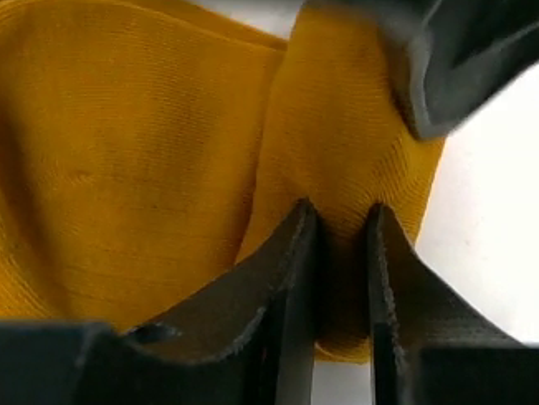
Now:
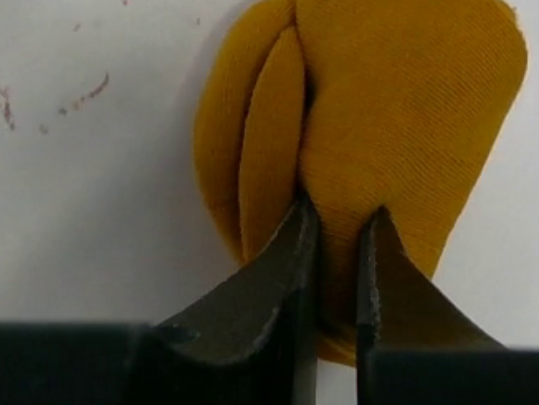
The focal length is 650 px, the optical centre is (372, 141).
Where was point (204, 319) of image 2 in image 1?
on the gripper
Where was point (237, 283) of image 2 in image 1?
on the gripper
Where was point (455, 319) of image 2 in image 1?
on the gripper
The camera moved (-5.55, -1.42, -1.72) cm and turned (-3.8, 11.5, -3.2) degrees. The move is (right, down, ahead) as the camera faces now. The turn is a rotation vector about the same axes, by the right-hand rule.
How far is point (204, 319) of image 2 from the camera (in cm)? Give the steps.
In image 1: it moves with the camera, so can't triangulate
Estimated depth: about 8.1 cm
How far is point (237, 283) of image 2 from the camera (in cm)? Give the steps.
In image 1: it moves with the camera, so can't triangulate
Estimated depth: about 9.6 cm
